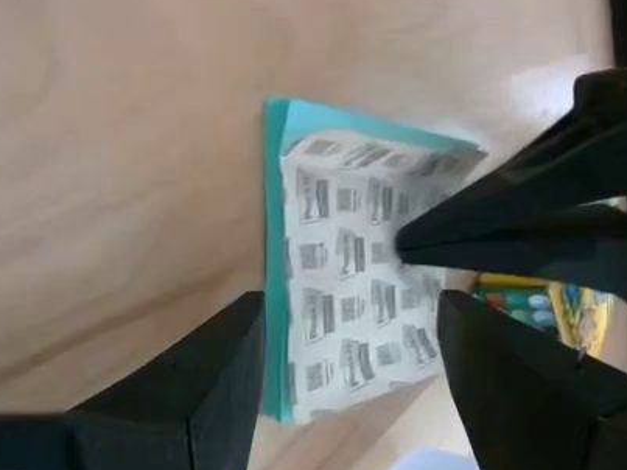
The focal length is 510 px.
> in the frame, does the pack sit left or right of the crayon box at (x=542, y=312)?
left
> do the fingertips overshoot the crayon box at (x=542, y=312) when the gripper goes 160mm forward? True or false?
True.
